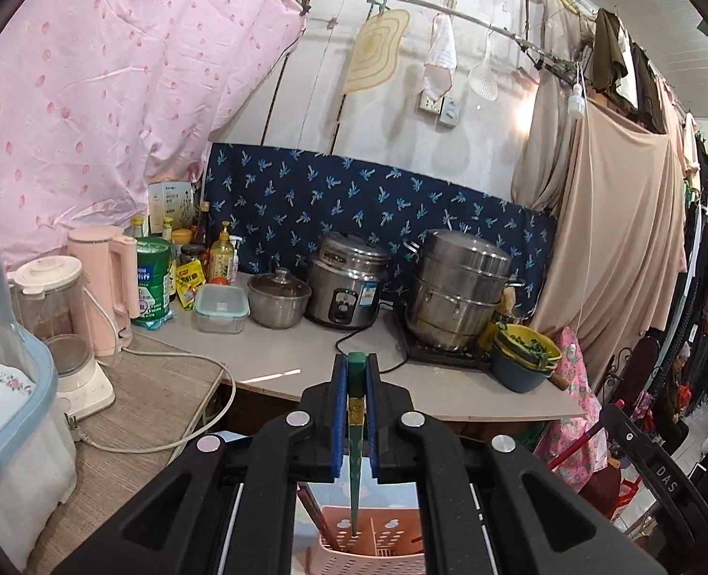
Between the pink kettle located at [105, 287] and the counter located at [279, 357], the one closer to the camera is the pink kettle.
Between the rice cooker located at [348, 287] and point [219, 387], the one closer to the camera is point [219, 387].
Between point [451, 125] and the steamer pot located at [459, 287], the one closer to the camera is the steamer pot located at [459, 287].
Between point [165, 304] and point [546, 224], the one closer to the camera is point [165, 304].
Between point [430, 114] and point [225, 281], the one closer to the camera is point [225, 281].
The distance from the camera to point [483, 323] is 81 centimetres.
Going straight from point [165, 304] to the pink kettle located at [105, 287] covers 25 centimetres.
